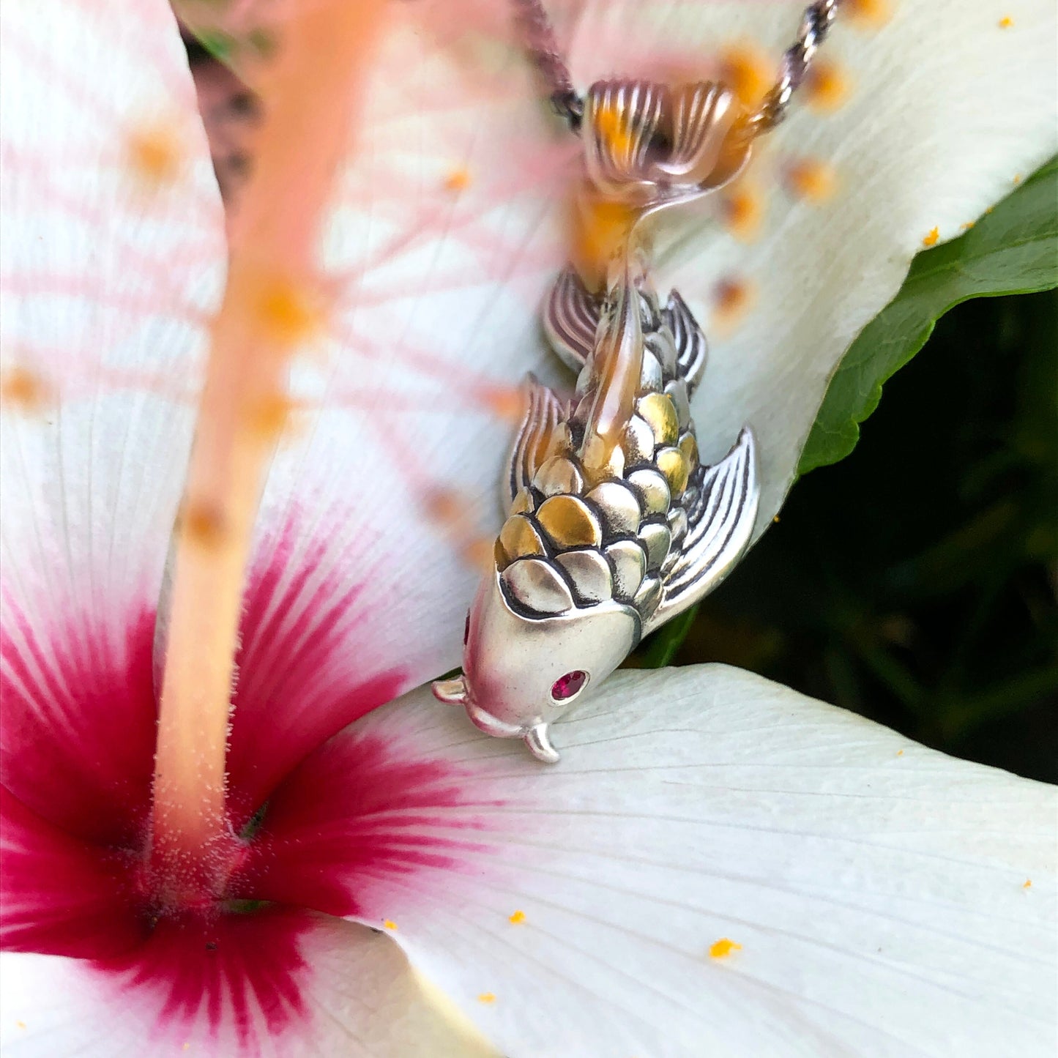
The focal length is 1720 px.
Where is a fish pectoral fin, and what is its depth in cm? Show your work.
Location: (713, 530)
Endpoints: (646, 634), (751, 430)
Span in the image = sqrt((751 - 646)^2 + (634 - 430)^2) = 229 px
Physical span: about 1.4 cm
Depth = focal length * physical span / span in the image = 1720 * 1.4 / 229 = 10.5 cm
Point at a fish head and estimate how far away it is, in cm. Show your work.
Location: (534, 663)
Endpoints: (442, 699), (639, 619)
Span in the image = sqrt((639 - 442)^2 + (699 - 619)^2) = 213 px
Physical span: about 1.2 cm
Depth = focal length * physical span / span in the image = 1720 * 1.2 / 213 = 9.7 cm
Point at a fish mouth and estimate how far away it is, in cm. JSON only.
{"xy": [492, 723], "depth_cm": 9.7}
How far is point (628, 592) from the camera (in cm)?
9.6
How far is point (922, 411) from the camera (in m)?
0.134
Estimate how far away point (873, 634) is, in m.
0.145
